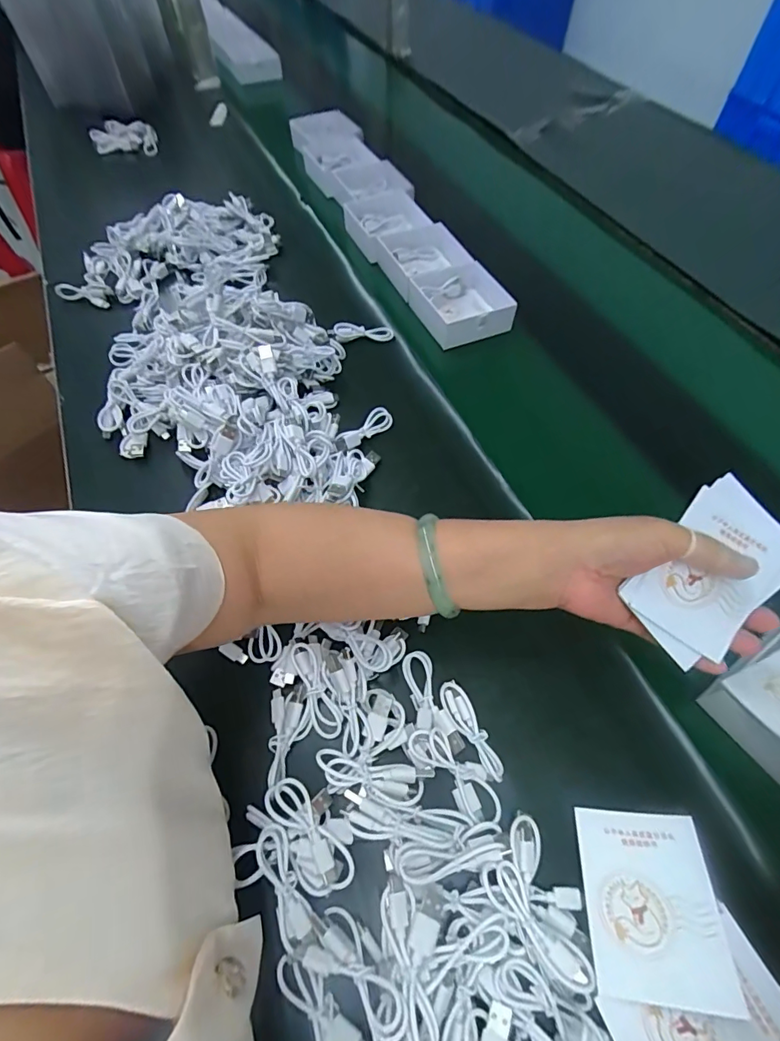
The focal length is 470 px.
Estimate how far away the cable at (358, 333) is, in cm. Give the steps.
Edge pixels: (330, 333), (394, 333)
Actual span ≈ 7.6 cm
Span in pixels = 394 - 330 = 64 px
Distance from the camera = focal length × actual span / span in pixels = 470 × 7.6 / 64 = 55.8 cm
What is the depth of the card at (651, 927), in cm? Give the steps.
Edge pixels: (577, 808), (746, 1020)
Actual span ≈ 15.8 cm
Span in pixels = √((746 - 577)² + (1020 - 808)²) = 271 px
Distance from the camera = focal length × actual span / span in pixels = 470 × 15.8 / 271 = 27.4 cm
